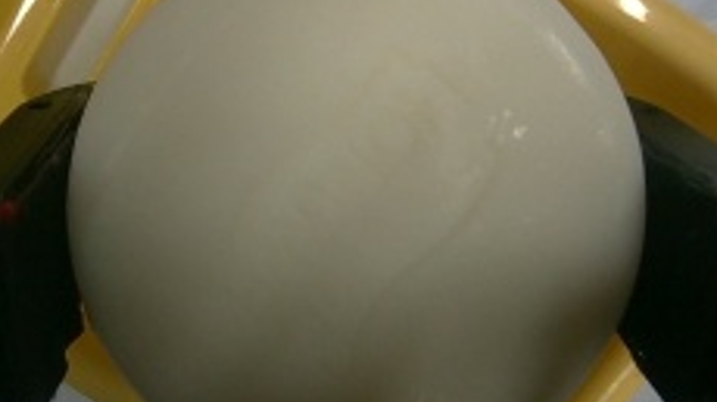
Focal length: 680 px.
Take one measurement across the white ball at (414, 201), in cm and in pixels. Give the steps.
Physical span ≈ 6.3 cm
Edge pixels: (70, 201), (640, 201)
Apparent span = 640 − 70 = 570 px
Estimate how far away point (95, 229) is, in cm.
7.6
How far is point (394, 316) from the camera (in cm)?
7.0
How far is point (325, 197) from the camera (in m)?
0.069
